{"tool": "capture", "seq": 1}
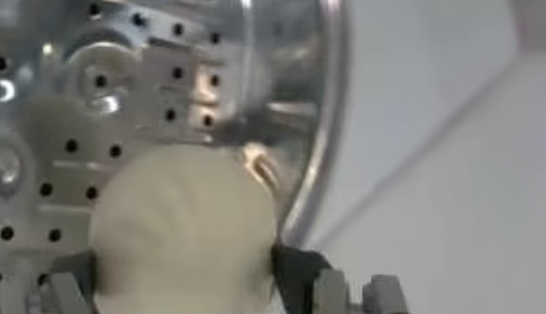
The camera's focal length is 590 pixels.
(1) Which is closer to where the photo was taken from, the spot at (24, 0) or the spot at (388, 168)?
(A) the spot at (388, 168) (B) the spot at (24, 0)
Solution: B
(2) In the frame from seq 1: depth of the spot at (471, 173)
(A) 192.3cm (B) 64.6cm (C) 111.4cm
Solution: B
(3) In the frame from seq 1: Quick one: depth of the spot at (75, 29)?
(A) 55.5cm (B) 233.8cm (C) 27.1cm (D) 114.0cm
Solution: C
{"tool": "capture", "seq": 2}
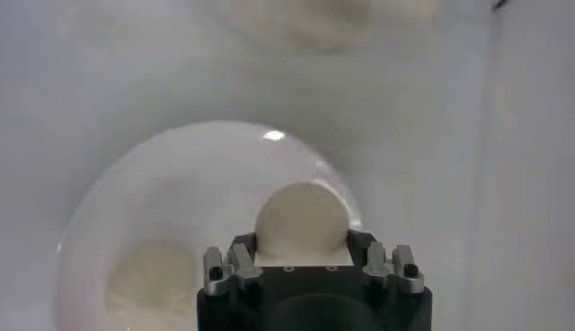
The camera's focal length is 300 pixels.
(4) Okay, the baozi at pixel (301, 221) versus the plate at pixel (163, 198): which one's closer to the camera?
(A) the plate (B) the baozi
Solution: B
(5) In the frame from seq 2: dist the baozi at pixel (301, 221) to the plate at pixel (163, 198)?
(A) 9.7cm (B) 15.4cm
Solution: B
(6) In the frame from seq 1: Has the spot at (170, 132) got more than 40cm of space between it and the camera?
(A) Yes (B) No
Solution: B
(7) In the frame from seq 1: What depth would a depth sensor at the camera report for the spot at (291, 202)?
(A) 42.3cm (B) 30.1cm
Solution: B
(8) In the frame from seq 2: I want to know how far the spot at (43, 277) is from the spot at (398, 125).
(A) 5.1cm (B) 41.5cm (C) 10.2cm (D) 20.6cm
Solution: B
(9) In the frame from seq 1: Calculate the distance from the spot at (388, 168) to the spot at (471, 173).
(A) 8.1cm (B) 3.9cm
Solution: A
